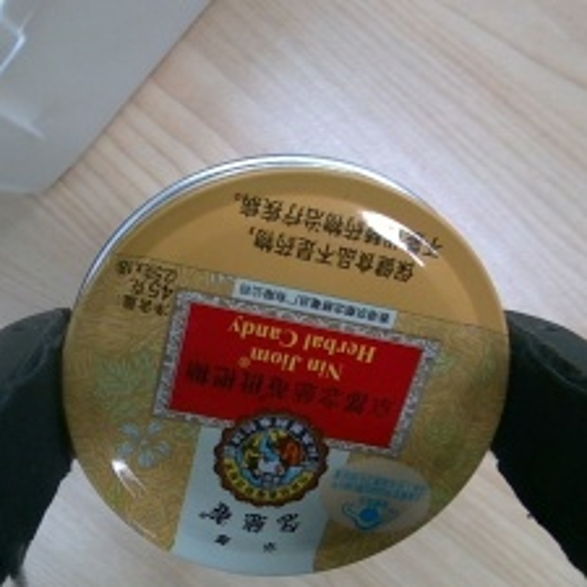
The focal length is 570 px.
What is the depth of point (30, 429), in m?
0.07
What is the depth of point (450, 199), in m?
0.22
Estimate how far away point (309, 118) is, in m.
0.22
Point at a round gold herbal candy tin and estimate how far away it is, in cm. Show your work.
Location: (285, 418)
Edges: (66, 365), (507, 365)
Size in the image = 507 - 66 = 441 px
Actual size: about 5.9 cm
Distance from the camera = focal length * actual size / size in the image = 570 * 5.9 / 441 = 7.6 cm
